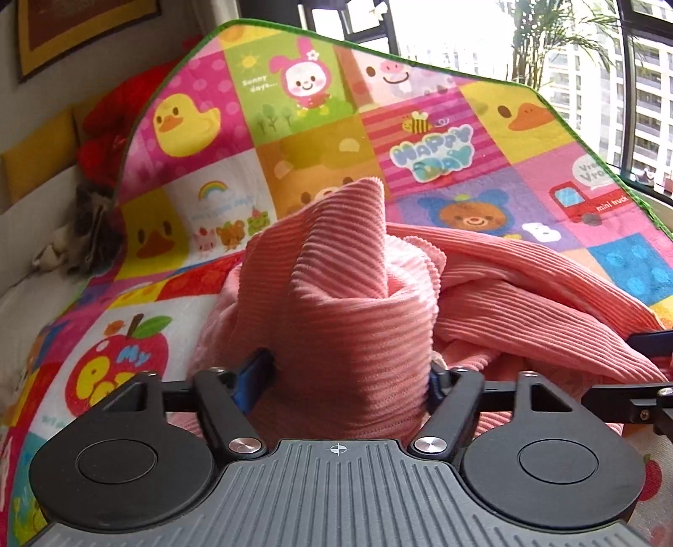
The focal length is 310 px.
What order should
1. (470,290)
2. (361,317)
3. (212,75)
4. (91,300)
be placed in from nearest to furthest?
1. (361,317)
2. (470,290)
3. (212,75)
4. (91,300)

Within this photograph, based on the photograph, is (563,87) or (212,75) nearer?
(212,75)

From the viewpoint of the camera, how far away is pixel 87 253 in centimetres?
58.4

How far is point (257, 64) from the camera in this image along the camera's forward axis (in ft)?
1.43

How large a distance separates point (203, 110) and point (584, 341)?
1.884 feet

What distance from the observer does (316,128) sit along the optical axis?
50.3cm

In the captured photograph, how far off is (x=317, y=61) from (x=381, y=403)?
1.849 ft

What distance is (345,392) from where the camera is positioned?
9.4 centimetres

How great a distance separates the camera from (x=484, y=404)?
8.3 cm

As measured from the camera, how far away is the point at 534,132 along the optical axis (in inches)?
15.78

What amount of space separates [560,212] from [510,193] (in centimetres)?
7.9

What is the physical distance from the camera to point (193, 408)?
82 millimetres

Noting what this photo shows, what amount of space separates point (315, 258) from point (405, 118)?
1.597 ft

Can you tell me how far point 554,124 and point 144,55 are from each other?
1.40 m

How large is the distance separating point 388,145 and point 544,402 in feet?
1.64

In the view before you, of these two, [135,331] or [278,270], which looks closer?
[278,270]

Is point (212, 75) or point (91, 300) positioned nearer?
point (212, 75)

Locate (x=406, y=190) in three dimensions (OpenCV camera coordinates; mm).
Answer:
(104, -132, 460)

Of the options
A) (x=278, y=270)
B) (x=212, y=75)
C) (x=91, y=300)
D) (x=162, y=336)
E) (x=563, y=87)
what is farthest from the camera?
(x=563, y=87)

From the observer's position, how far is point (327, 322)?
0.307 feet

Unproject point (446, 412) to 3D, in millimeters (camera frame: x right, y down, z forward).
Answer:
(28, 35, 73)

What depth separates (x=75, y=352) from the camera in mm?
259

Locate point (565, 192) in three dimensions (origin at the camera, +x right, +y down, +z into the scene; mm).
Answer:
(309, -116, 333)
